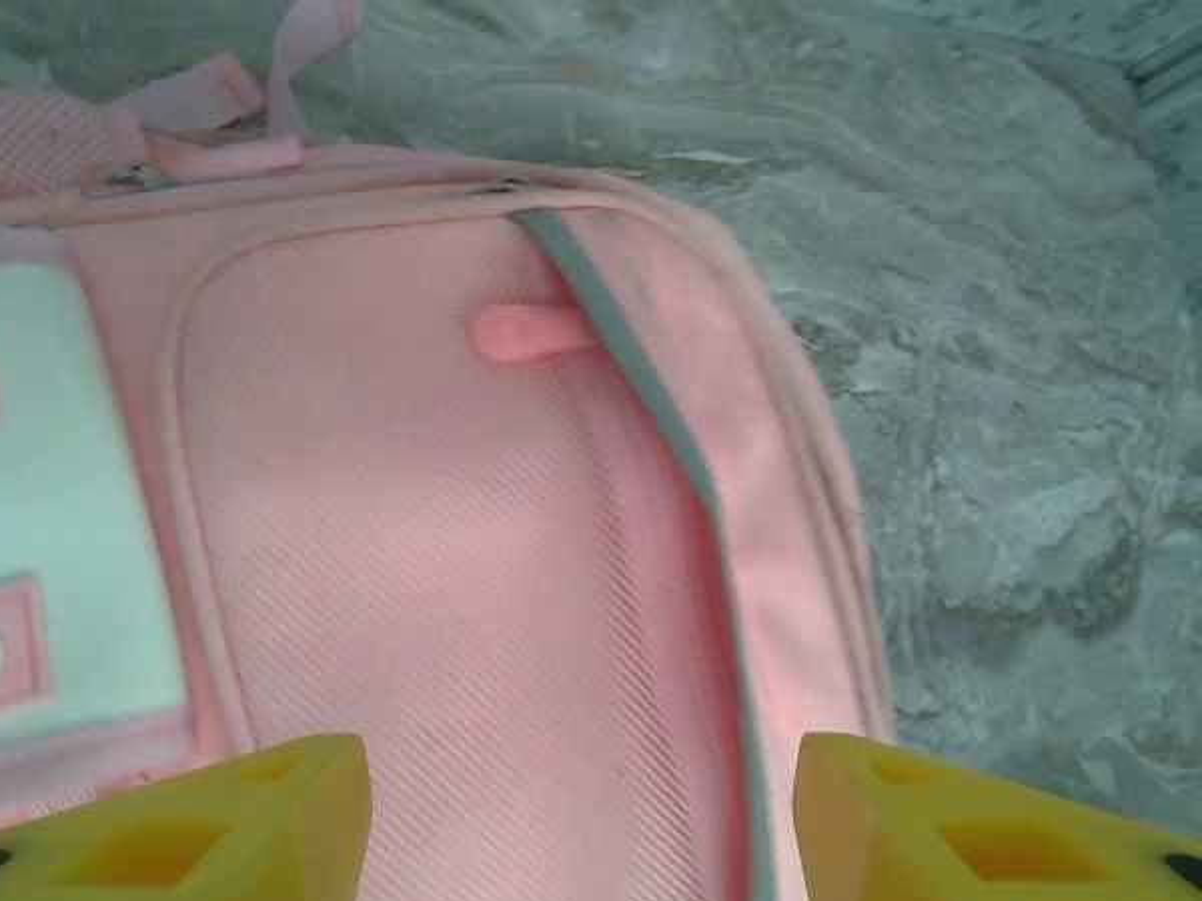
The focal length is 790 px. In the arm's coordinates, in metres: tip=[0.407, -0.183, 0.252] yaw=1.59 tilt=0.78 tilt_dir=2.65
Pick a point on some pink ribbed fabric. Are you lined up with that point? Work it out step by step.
Pink ribbed fabric: pixel (441, 601)
Going straight down, the gripper lands at: (403, 718)
Error right in the picture ≈ 0.007 m
Error up in the picture ≈ 0.026 m
Picture right, in the arm's axes = (cos(yaw), sin(yaw)) = (cos(1.59), sin(1.59)) = (-0.019, 1.000)
Picture up, in the arm's axes = (-sin(yaw), cos(yaw)) = (-1.000, -0.019)
Move = error right × picture right + error up × picture up = 0.007 × (-0.019, 1.000) + 0.026 × (-1.000, -0.019) = (-0.026, 0.007) m
Goal = tip + move = (0.407, -0.183) + (-0.026, 0.007) = (0.381, -0.176) m
Distance to move = √((-0.026)² + 0.007²) = 0.027 m
Lined up (within 0.02 m)? 0.027 ≥ 0.02, so no
